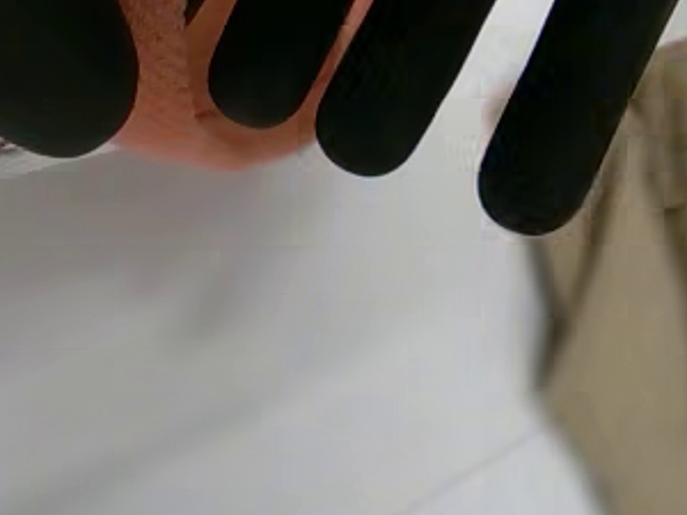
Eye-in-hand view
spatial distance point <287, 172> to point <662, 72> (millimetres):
142
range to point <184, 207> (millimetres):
236
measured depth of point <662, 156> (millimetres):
310
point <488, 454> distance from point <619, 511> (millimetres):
54
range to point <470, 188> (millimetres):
303
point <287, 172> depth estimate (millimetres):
258
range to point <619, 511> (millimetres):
316
